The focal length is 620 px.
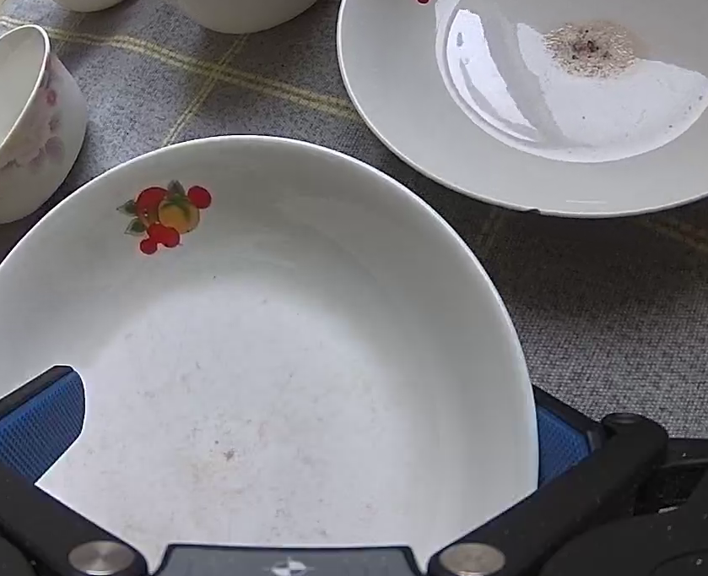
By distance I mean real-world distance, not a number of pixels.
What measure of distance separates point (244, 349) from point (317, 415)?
0.091 feet

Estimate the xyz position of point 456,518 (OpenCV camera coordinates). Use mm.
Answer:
(22, 48, 125)

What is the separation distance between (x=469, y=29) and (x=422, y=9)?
2.2 centimetres

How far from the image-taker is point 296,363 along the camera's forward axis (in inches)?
6.44

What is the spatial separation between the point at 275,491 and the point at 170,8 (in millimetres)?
265

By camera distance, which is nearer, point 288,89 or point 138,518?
point 138,518

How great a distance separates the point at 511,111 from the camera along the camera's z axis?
21.4 cm

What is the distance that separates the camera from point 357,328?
158 millimetres

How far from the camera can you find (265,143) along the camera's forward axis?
15.2 cm

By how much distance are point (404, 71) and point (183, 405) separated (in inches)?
5.62

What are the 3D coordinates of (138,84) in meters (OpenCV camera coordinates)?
(-0.109, -0.103, 0.295)

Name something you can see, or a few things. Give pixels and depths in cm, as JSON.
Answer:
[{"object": "cloth", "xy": [689, 327], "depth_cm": 17.3}]

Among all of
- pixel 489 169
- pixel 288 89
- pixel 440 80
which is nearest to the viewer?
pixel 489 169

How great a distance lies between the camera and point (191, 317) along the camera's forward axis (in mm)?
171

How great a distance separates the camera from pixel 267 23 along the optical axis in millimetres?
264

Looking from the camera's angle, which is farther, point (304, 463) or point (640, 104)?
point (640, 104)

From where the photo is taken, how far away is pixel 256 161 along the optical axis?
157 millimetres

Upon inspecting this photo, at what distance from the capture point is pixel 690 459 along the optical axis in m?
0.09
